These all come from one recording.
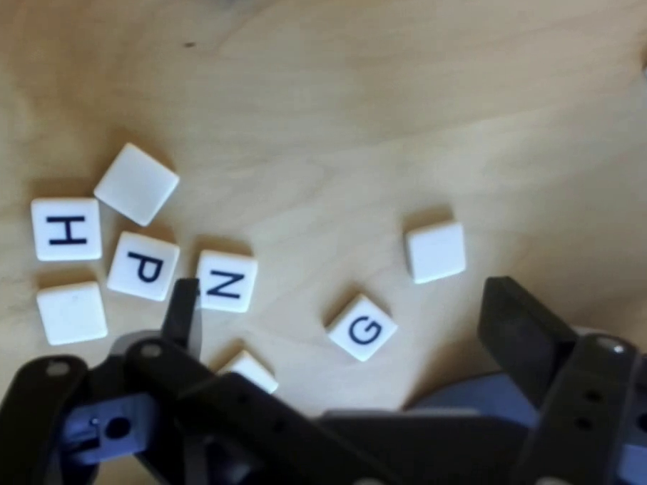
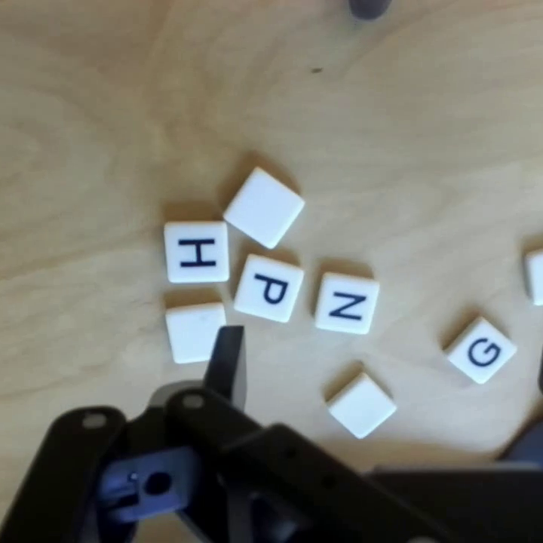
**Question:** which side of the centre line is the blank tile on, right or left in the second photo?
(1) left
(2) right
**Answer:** 2

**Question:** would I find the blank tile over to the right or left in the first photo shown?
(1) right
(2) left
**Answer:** 2

